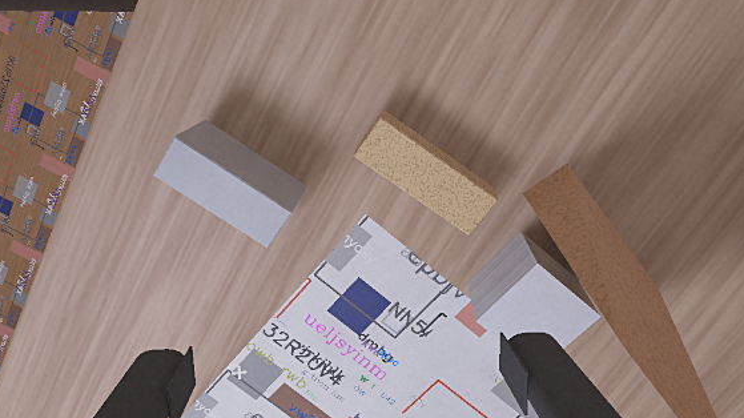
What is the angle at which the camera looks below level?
Around 70°

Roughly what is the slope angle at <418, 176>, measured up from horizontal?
Around 0°

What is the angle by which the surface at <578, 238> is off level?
Around 90°

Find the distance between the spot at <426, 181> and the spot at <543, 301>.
Around 94 millimeters

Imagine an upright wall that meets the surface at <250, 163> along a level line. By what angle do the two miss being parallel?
Around 0°

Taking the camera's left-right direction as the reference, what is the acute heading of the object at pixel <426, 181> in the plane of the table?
Around 35°

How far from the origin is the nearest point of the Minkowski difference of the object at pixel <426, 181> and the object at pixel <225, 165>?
Around 42 millimeters

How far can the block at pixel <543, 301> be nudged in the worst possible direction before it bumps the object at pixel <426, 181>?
Around 32 millimeters

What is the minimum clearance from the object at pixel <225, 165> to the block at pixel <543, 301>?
Around 123 millimeters

